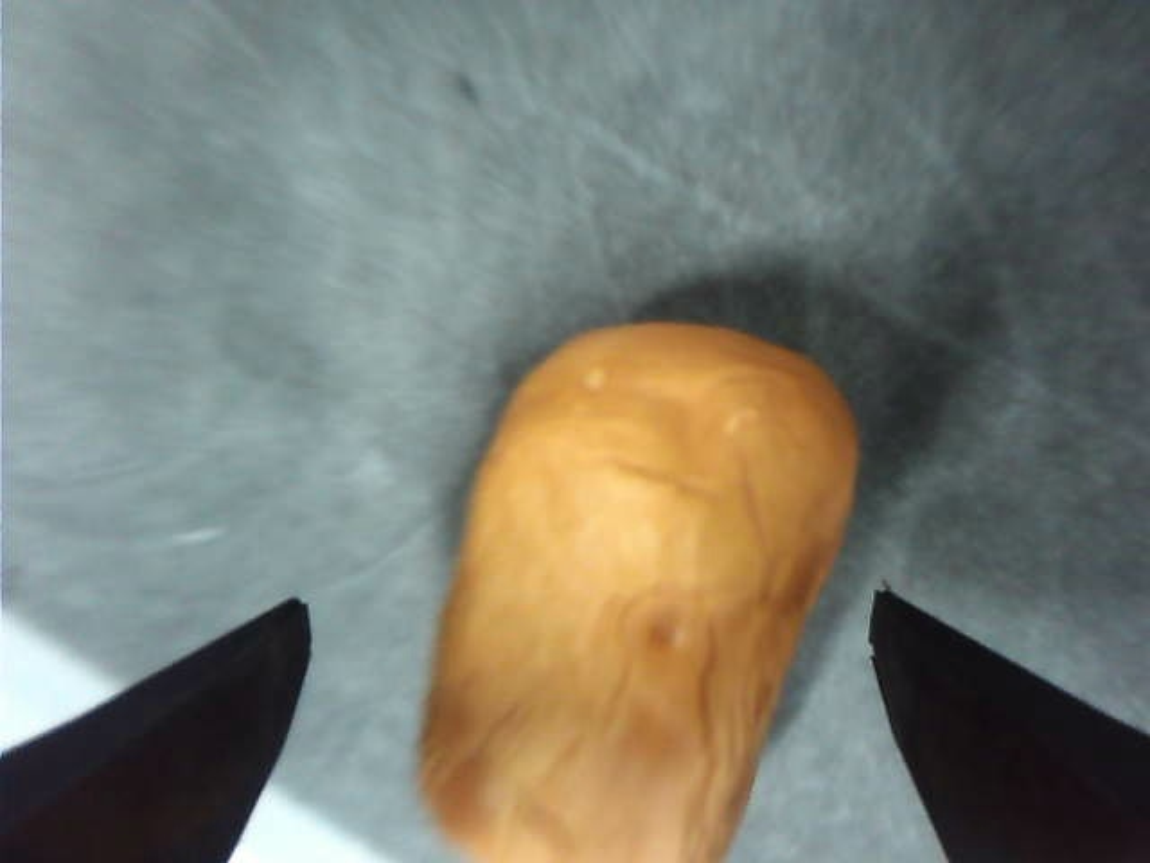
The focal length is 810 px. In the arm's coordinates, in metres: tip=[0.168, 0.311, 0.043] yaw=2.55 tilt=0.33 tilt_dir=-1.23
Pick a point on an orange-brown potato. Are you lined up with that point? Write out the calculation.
Orange-brown potato: at (665, 489)
Going straight down, the gripper lands at: (595, 623)
Gap right in the picture ≈ 0.014 m
Gap up in the picture ≈ 0.029 m
Picture right, in the arm's axes = (cos(yaw), sin(yaw)) = (cos(2.55), sin(2.55)) = (-0.830, 0.558)
Picture up, in the arm's axes = (-sin(yaw), cos(yaw)) = (-0.558, -0.830)
Move = gap right × picture right + gap up × picture up = 0.014 × (-0.830, 0.558) + 0.029 × (-0.558, -0.830) = (-0.028, -0.016) m
Goal = tip + move = (0.168, 0.311) + (-0.028, -0.016) = (0.140, 0.295) m
Length of the move = √((-0.028)² + (-0.016)²) = 0.032 m
Lined up (within 0.02 m)? 0.032 ≥ 0.02, so no
